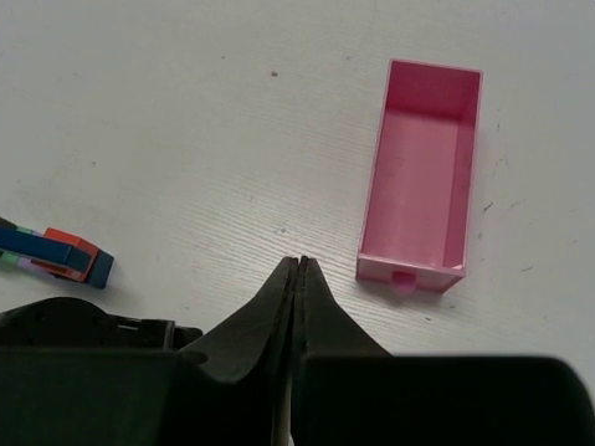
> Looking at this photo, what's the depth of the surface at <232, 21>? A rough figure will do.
Approximately 49 centimeters
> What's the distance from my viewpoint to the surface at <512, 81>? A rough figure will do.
Approximately 45 centimeters
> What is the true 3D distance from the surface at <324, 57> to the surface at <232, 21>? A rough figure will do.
Approximately 10 centimeters
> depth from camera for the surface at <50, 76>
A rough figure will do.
Approximately 49 centimeters
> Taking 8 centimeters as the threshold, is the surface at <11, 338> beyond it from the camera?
Yes
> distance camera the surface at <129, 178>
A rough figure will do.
Approximately 45 centimeters
